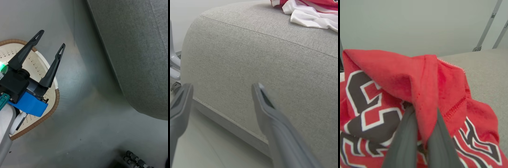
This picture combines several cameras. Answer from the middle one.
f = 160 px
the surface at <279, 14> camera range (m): 0.34
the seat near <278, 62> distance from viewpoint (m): 0.28
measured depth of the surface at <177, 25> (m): 0.61
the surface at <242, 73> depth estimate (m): 0.31
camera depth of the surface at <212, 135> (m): 0.47
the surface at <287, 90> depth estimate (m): 0.28
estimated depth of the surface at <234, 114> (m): 0.37
